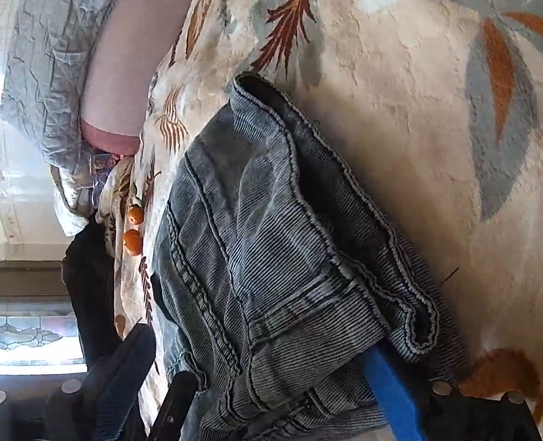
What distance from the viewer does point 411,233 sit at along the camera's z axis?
4.20 inches

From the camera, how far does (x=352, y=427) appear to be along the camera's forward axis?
0.10 m

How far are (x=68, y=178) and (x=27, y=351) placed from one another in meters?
0.85

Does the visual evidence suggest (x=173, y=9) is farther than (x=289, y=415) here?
Yes

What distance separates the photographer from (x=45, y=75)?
0.44 metres

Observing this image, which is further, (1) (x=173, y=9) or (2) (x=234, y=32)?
(1) (x=173, y=9)

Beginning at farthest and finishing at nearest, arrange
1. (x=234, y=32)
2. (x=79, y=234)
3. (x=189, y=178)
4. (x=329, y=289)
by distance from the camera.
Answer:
(x=79, y=234), (x=234, y=32), (x=189, y=178), (x=329, y=289)

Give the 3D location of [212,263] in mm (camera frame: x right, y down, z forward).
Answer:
(-33, 24, 160)

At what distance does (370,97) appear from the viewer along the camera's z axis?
126 mm

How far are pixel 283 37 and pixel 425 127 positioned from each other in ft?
0.46

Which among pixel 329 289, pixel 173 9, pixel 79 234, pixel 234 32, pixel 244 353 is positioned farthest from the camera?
pixel 79 234

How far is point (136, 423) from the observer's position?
1.681 ft

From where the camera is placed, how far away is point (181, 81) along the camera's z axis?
359mm

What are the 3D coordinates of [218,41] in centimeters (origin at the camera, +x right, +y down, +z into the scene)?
(-5.5, -20.0, 27.5)

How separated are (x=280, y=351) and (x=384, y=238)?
0.06 m

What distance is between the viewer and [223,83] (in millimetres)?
243

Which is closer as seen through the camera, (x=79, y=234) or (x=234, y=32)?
(x=234, y=32)

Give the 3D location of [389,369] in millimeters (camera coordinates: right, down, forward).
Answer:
(38, 45, 76)

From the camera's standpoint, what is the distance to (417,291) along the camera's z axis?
85 mm

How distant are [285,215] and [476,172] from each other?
0.07 m

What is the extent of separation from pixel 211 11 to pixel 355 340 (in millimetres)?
405

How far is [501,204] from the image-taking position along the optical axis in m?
0.08

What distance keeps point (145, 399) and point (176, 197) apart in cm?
52.4
